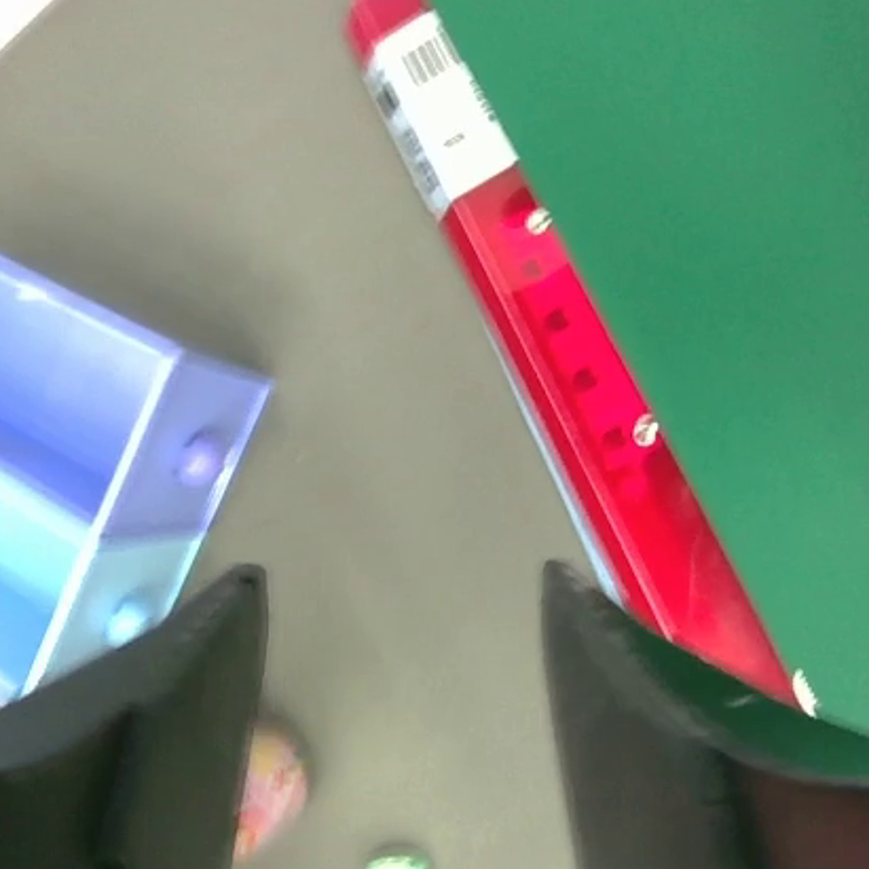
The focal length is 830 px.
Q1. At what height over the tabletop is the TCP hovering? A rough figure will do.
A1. about 0.18m

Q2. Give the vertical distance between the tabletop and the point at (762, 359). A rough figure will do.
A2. about 0.02m

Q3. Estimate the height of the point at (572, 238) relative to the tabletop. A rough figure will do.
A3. about 0.02m

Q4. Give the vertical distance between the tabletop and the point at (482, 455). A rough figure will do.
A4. about 0.00m

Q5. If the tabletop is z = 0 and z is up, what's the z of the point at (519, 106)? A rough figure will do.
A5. about 0.02m

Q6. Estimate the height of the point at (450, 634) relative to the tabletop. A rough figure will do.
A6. about 0.00m

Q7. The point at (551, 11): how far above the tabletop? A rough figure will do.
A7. about 0.03m

